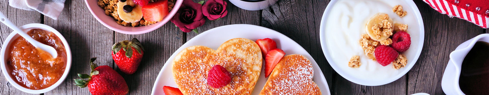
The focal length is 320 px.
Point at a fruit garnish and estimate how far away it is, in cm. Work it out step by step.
Position in the image: (127, 55)
Edge pixels: (125, 73), (129, 40)
Size in pixels = √((129 − 125)² + (73 − 40)²) = 33 px
Actual size ≈ 4.2 cm
Distance = focal length × actual size / size in pixels = 320 × 4.2 / 33 = 40.7 cm
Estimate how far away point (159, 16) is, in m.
0.36
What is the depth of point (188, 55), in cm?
38.4
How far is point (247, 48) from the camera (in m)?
0.38
